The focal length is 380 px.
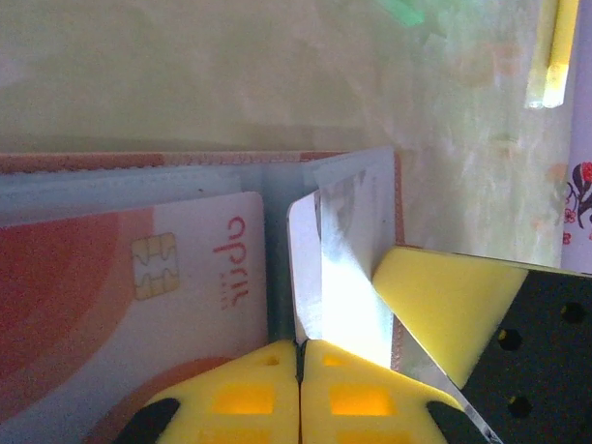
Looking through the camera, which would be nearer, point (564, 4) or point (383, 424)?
point (383, 424)

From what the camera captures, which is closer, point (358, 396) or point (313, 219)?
point (358, 396)

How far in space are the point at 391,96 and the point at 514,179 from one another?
0.198 m

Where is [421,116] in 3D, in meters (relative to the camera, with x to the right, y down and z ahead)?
(0.056, -0.047, 0.168)

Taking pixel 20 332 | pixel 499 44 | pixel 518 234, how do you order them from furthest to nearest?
1. pixel 518 234
2. pixel 499 44
3. pixel 20 332

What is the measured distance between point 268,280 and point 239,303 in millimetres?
11

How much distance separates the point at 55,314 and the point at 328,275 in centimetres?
6.5

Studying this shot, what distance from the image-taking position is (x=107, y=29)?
0.071 meters

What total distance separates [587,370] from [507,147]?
0.701 feet

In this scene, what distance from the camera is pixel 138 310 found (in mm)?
65

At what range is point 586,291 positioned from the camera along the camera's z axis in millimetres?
96

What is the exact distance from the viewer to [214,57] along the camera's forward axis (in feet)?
0.289

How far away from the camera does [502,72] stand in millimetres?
249

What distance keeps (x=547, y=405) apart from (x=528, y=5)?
305 millimetres

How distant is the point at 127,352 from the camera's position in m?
0.064

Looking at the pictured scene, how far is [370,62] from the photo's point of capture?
0.135m

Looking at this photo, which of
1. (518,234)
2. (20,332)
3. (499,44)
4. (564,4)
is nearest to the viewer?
(20,332)

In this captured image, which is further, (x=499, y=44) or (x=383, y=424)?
(x=499, y=44)

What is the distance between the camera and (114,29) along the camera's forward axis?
0.072 metres

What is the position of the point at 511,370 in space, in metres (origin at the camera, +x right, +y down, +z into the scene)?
(0.056, 0.038, 0.098)

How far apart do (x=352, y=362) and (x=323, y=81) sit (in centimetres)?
8.2

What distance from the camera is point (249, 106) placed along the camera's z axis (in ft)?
0.317

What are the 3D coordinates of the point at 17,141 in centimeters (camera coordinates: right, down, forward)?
(-4.6, -1.3, 6.2)
